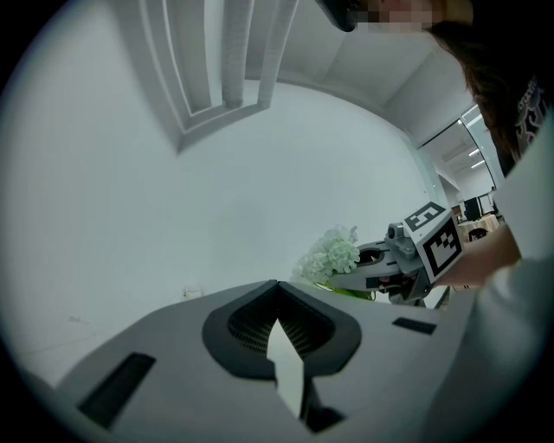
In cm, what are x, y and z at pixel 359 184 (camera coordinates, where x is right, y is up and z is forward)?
(52.0, 22.2, 72.8)

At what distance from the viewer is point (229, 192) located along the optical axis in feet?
1.83

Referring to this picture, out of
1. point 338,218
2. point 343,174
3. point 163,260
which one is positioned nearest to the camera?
point 163,260

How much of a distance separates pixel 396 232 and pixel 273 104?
1096mm

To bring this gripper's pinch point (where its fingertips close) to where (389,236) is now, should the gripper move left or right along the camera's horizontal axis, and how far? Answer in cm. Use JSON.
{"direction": "right", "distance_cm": 16.5}

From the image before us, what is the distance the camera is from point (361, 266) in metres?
0.16

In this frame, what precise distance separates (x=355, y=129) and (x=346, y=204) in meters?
0.81

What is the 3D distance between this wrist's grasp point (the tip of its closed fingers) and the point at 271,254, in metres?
0.43

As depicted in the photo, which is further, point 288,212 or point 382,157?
point 382,157

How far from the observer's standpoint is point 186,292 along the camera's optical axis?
0.37m

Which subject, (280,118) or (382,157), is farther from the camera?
(382,157)

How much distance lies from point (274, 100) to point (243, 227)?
3.257ft

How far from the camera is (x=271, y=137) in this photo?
684mm

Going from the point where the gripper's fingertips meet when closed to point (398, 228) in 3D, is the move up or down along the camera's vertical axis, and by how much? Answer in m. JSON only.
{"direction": "up", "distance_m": 0.040}

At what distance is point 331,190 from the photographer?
0.67m

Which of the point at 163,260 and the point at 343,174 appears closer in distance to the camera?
the point at 163,260

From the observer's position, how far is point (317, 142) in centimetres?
74.6

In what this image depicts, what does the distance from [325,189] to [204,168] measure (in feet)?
2.04

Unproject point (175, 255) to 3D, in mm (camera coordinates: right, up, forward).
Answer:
(-417, -148, 449)

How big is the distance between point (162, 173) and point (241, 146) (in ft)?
1.34

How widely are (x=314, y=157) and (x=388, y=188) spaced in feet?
2.10

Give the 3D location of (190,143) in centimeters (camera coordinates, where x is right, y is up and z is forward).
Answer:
(-47.1, 42.1, 58.0)

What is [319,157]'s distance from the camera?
0.71 meters

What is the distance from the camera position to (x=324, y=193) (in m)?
0.65

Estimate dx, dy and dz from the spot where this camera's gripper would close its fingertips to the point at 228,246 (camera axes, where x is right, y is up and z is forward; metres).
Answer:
(-0.204, -0.053, 0.393)

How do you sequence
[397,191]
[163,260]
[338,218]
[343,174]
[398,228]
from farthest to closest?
1. [397,191]
2. [343,174]
3. [338,218]
4. [163,260]
5. [398,228]

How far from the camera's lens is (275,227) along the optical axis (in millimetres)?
558
